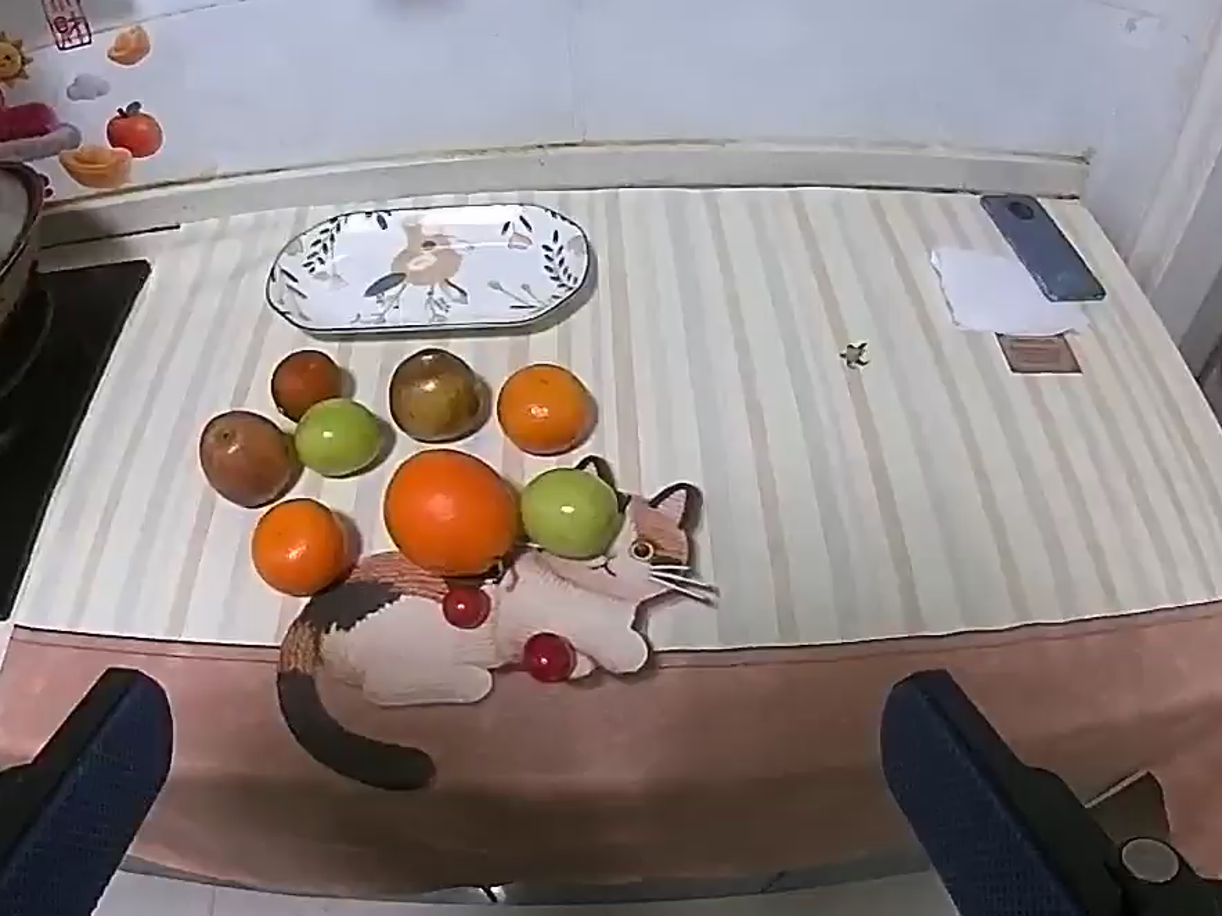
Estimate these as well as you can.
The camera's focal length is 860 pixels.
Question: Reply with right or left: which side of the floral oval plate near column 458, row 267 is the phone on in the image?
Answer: right

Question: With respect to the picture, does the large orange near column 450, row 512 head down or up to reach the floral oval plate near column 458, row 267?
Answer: up

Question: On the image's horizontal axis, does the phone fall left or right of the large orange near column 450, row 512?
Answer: right

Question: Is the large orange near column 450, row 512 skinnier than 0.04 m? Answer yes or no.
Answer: No.

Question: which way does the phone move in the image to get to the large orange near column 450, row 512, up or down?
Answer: down

